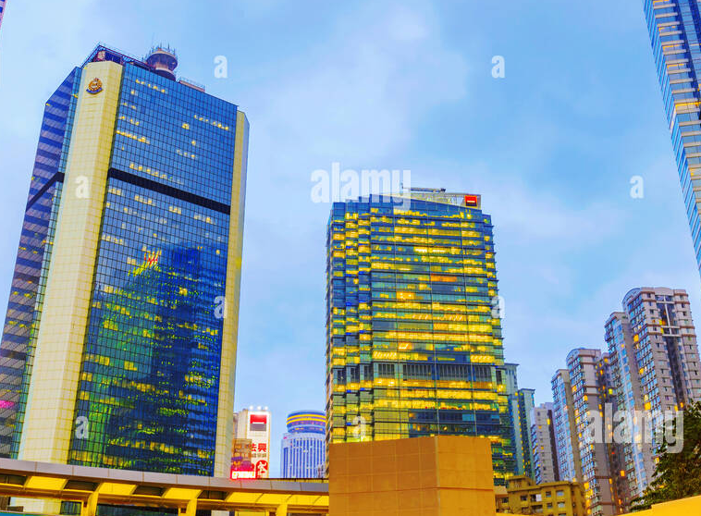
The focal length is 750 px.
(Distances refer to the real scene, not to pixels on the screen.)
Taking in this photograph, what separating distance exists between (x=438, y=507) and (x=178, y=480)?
32.8 m

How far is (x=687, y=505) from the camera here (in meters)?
36.9

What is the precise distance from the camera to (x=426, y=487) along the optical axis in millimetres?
39107

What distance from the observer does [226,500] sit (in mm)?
63675

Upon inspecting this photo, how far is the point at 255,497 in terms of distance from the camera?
62.7 m

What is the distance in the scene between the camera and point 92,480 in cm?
6107

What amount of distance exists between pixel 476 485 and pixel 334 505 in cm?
767

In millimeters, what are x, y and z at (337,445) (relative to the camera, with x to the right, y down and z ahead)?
(-704, 10003, 40416)

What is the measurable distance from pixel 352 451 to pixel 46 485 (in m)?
32.4

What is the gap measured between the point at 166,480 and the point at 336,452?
96.8 feet

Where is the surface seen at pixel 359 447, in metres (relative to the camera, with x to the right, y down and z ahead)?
(0.50, 10.49, 41.95)

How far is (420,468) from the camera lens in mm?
39548

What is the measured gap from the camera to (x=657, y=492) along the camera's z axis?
5934 centimetres

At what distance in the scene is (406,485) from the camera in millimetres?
39529

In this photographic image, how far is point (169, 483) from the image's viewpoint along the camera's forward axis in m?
64.4

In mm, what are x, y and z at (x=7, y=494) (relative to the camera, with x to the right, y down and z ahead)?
(-26893, 18494, 59707)
